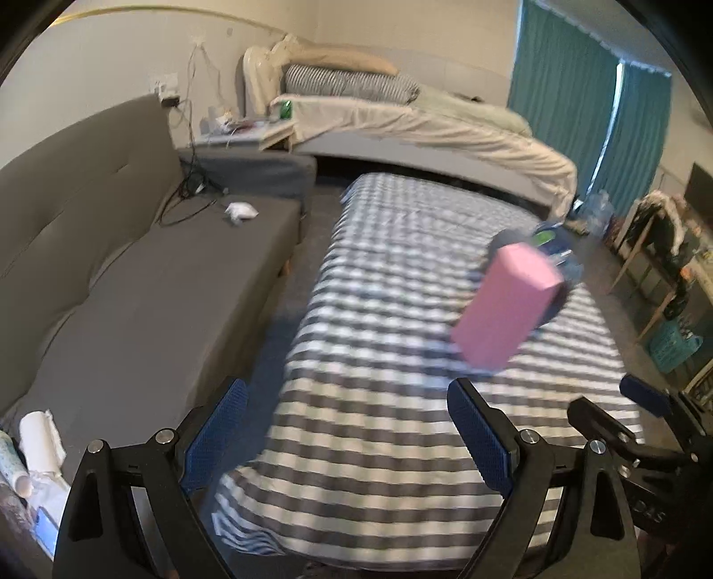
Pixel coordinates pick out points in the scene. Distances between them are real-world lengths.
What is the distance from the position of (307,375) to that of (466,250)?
26.1 centimetres

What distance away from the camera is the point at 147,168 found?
0.625 m

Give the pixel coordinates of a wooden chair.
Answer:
[660, 249]

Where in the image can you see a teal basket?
(678, 347)

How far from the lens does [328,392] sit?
188mm

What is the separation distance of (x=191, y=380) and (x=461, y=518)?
17.09 inches

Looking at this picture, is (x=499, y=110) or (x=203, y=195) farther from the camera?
(x=499, y=110)

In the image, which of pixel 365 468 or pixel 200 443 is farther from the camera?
pixel 365 468

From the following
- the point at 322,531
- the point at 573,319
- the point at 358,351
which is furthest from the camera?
the point at 573,319

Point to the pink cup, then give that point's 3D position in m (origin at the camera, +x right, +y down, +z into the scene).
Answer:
(504, 307), at (0.112, 0.002, 0.172)

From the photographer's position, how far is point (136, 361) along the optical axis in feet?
1.306

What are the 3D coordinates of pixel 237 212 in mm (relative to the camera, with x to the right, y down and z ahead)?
(-305, -259, 697)

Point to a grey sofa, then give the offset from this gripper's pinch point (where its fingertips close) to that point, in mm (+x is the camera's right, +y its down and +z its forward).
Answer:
(134, 276), offset (-541, -108, 414)

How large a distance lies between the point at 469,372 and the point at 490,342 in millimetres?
31

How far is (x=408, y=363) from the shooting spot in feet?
0.688

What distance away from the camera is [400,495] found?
13.9 centimetres

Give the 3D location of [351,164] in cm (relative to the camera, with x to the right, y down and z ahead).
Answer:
(3.6, -93.0, 164.3)

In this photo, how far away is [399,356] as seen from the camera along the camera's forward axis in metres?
0.214

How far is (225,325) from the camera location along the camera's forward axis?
49.1cm

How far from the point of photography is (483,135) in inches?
46.84

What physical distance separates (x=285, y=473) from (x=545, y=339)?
0.275 m
